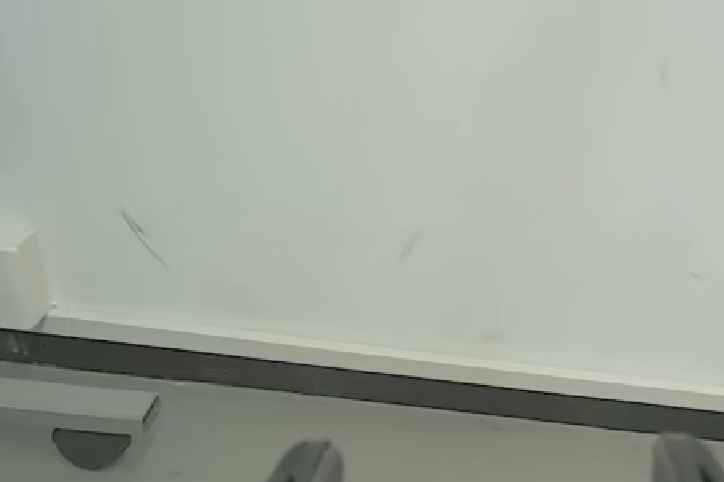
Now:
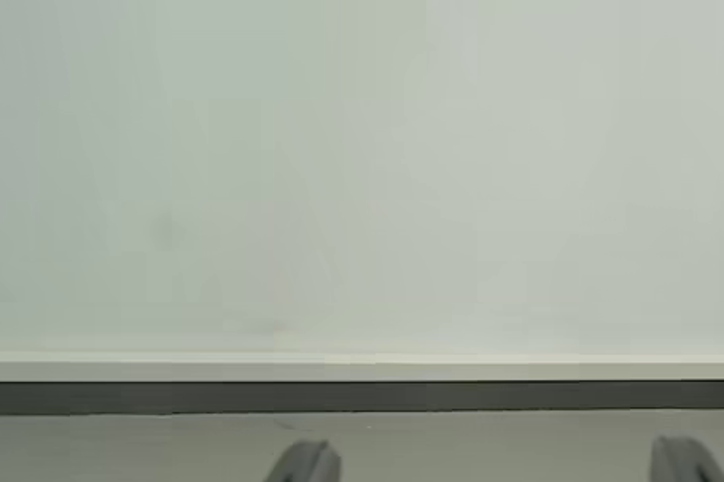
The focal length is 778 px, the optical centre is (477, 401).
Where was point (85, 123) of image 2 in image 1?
[360, 146]
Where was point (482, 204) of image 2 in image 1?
[690, 241]
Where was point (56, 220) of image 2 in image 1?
[322, 225]
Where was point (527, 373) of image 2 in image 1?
[709, 403]
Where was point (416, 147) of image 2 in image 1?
[637, 186]
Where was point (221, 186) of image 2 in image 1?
[462, 208]
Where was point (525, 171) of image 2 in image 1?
out of view
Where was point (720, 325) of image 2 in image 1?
out of view
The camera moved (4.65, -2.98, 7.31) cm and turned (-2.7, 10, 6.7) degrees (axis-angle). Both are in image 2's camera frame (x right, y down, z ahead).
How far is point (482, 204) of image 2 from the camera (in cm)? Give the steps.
Match in image 1: (690, 241)
Lens distortion: small
With the camera's turn undone = (690, 241) rotated by (2.7, -10, -6.7) degrees = (530, 192)
Shift in x = 530 - 482 = 48 px
Pixels from centre = 530 - 477 = 53 px
Depth = (focal length * move right - pixels from centre * move ahead) / shift = (778 * 4.65 - 53 * 7.31) / 48 = (3617.7 - 387.43) / 48 = 3230.27 / 48 = 67.3 cm
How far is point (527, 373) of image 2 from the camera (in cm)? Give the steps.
Match in image 1: (709, 403)
Lens distortion: small
With the camera's turn undone = (709, 403) rotated by (2.7, -10, -6.7) degrees = (564, 348)
Shift in x = 564 - 527 = 37 px
Pixels from centre = 564 - 477 = 87 px
Depth = (focal length * move right - pixels from centre * move ahead) / shift = (778 * 4.65 - 87 * 7.31) / 37 = (3617.7 - 635.97) / 37 = 2981.73 / 37 = 80.6 cm
